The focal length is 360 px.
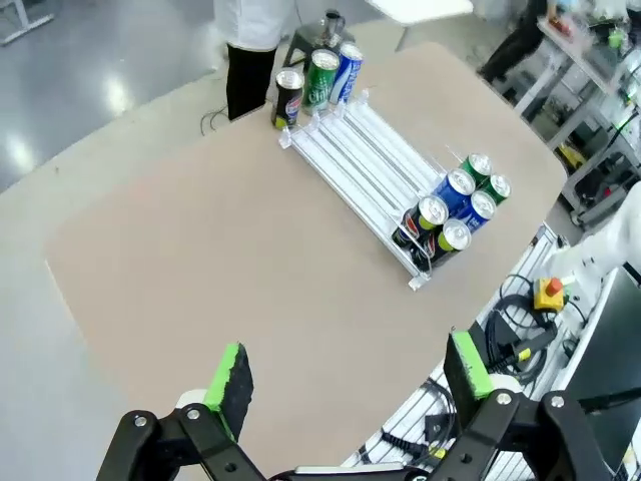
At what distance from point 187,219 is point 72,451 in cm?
121.0

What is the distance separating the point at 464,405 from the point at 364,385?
1.520 ft

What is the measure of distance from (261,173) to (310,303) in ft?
0.828

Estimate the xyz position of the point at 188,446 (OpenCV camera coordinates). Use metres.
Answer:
(-0.039, 0.060, 0.092)

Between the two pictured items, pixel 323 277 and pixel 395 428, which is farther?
pixel 395 428

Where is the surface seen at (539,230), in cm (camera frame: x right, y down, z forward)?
(65.6, -4.0, 94.8)

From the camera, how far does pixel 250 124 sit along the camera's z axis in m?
0.692

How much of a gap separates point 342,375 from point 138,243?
0.391 m

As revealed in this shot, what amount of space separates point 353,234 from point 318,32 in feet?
4.765

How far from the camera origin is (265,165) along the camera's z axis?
66.0cm

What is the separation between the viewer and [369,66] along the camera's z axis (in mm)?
853

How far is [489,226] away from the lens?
73.0cm

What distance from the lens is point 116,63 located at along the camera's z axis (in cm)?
180.2

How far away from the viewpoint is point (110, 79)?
1.743 meters

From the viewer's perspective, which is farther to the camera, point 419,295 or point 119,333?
point 419,295

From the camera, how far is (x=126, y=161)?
1561 millimetres

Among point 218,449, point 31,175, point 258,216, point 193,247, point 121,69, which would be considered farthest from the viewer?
point 121,69

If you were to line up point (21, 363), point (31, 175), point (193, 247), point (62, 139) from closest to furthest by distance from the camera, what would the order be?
point (193, 247) < point (21, 363) < point (31, 175) < point (62, 139)

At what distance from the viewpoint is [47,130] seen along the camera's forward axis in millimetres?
1518

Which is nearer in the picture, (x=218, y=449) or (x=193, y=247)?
(x=218, y=449)

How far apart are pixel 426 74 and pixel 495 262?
55.0cm

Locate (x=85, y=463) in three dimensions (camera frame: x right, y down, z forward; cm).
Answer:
(-90.8, 85.0, 101.0)

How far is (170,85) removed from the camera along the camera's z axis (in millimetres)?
1809
